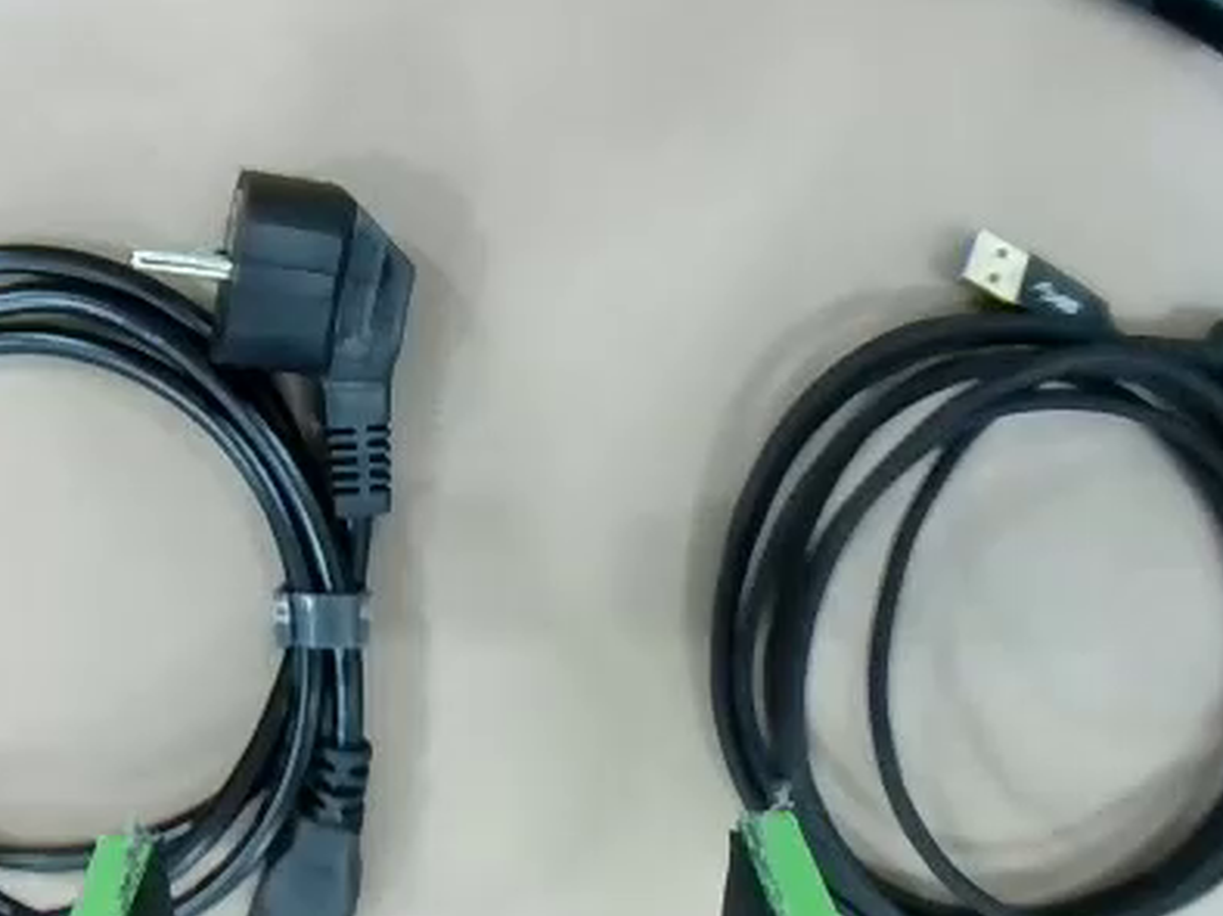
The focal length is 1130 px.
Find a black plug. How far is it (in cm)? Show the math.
Position in the image: (315, 281)
Edge pixels: (276, 370), (408, 263)
Size in the image = √((408 − 276)² + (370 − 263)²) = 170 px
Real size ≈ 3.2 cm
Depth = focal length × real size / size in the image = 1130 × 3.2 / 170 = 21.3 cm
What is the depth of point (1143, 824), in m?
0.233
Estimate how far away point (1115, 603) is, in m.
0.222
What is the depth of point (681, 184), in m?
0.212
